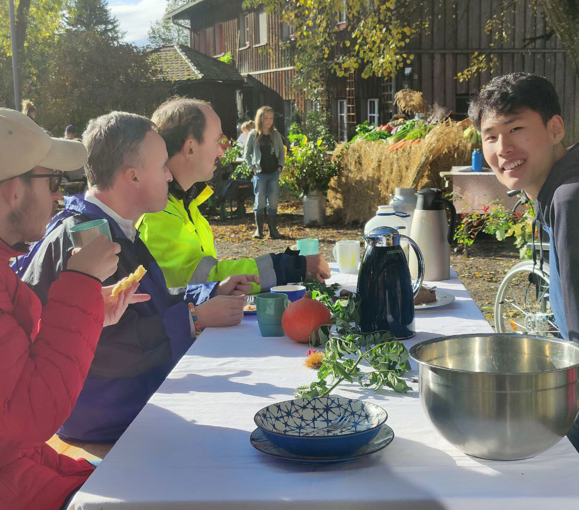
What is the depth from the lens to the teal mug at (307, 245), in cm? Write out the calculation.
Opposite edges: (295, 246), (319, 246)
Real size across the view ≈ 10.9 cm
Apparent size = 319 − 295 = 24 px
Focal length ≈ 670 px
Distance = focal length × real size ÷ apparent size = 670 × 10.9 ÷ 24 = 304.3 cm
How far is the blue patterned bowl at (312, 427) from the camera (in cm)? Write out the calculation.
Opposite edges: (254, 421), (386, 421)
Real size across the view ≈ 27.3 cm
Apparent size = 386 − 254 = 132 px
Distance = focal length × real size ÷ apparent size = 670 × 27.3 ÷ 132 = 138.6 cm
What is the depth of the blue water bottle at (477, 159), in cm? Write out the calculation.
Opposite edges: (477, 149), (477, 172)
Real size across the view ≈ 29.1 cm
Apparent size = 172 − 149 = 23 px
Distance = focal length × real size ÷ apparent size = 670 × 29.1 ÷ 23 = 847.7 cm
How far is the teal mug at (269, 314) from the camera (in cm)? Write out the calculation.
Opposite edges: (270, 292), (270, 337)
Real size across the view ≈ 15.2 cm
Apparent size = 337 − 292 = 45 px
Distance = focal length × real size ÷ apparent size = 670 × 15.2 ÷ 45 = 226.3 cm
